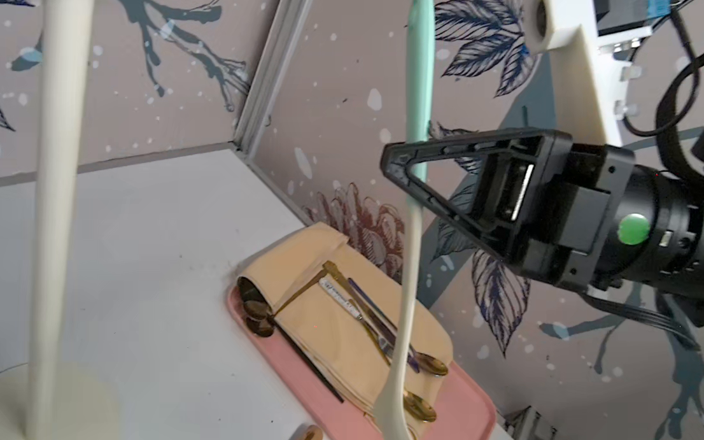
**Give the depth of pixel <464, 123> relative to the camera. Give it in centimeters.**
About 69.0 cm.

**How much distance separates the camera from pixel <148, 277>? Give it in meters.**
0.550 m.

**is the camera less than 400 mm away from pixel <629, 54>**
yes

